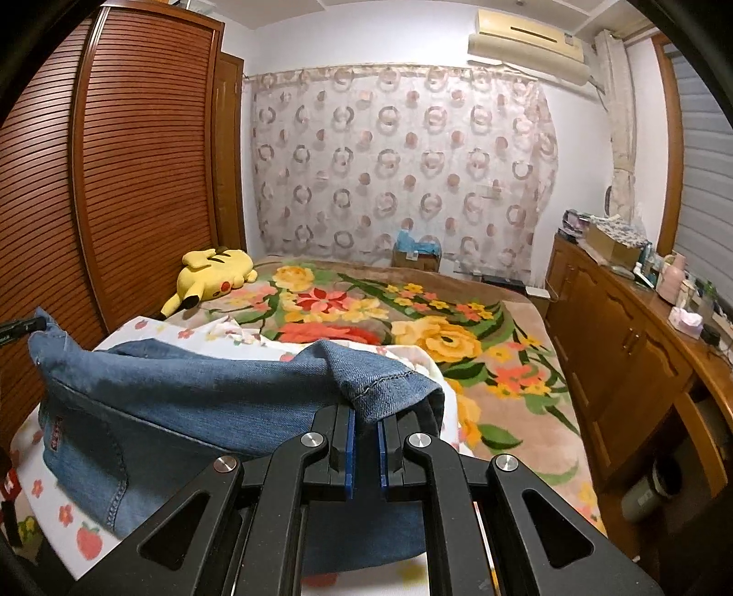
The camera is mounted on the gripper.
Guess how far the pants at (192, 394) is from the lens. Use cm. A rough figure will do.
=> 12 centimetres
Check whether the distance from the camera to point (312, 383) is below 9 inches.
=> Yep
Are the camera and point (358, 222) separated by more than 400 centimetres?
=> Nope
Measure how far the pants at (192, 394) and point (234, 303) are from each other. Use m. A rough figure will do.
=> 1.00 metres
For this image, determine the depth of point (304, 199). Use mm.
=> 2017 millimetres
